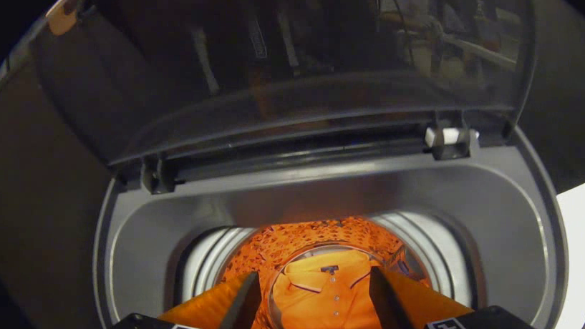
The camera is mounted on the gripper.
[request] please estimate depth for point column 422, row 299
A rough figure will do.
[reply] The depth is 0.08 m.
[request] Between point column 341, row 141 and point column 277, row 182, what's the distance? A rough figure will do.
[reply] Around 0.05 m.
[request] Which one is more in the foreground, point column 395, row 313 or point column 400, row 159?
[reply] Point column 395, row 313, it seems.
